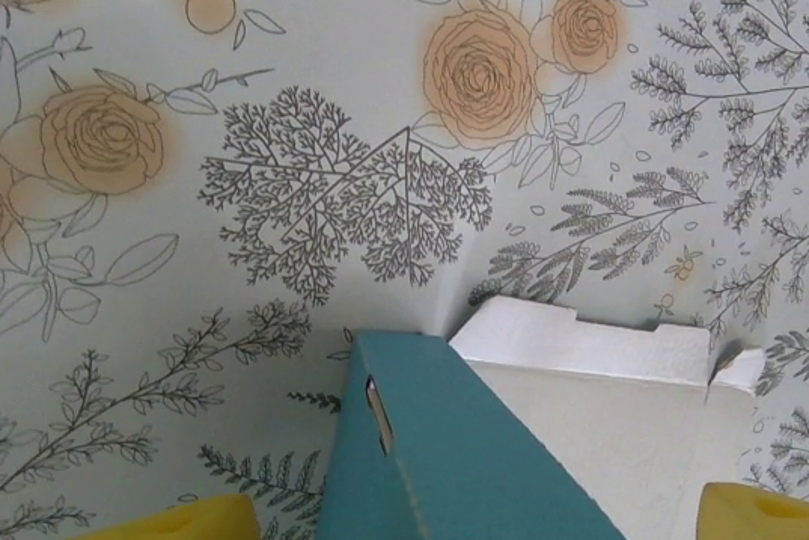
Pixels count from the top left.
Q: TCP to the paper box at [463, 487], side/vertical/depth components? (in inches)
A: Left 0.1 inches, up 0.3 inches, back 0.1 inches.
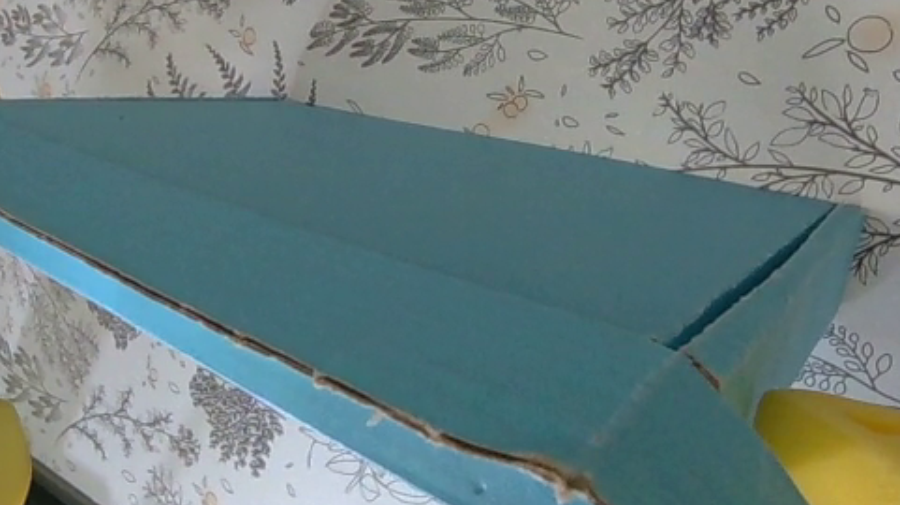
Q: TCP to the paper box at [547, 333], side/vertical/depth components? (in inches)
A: Right 0.7 inches, up 0.8 inches, back 0.3 inches.
